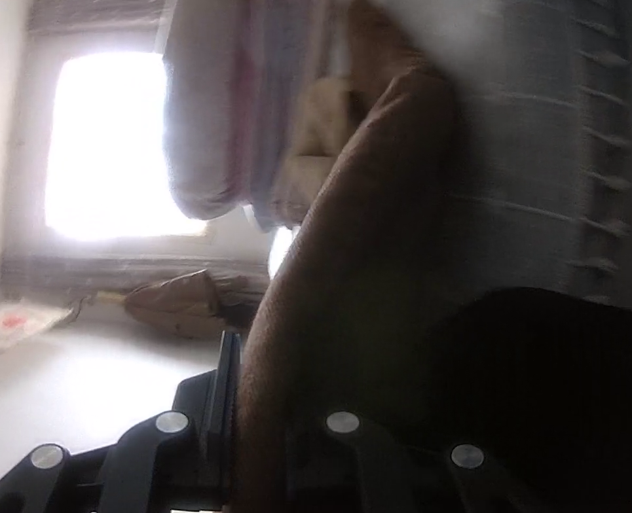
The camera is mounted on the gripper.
depth reading for the surface at [42, 398]: 1.51 m
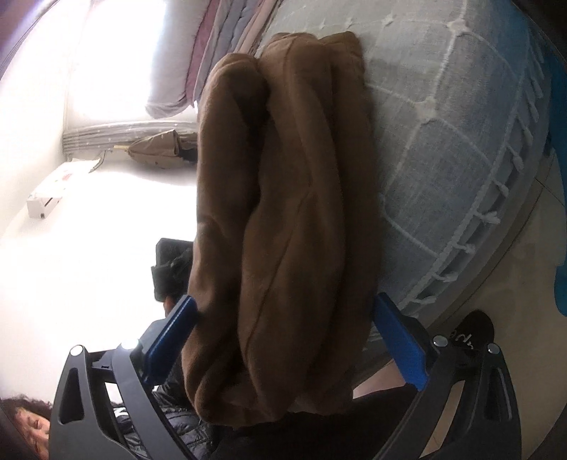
depth reading for the surface at [214, 256]: 0.11 m
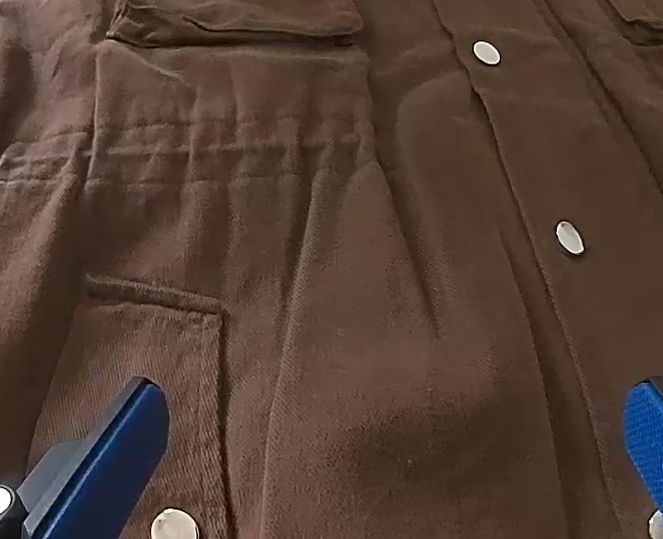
depth reading for the surface at [470, 441]: 0.15 m
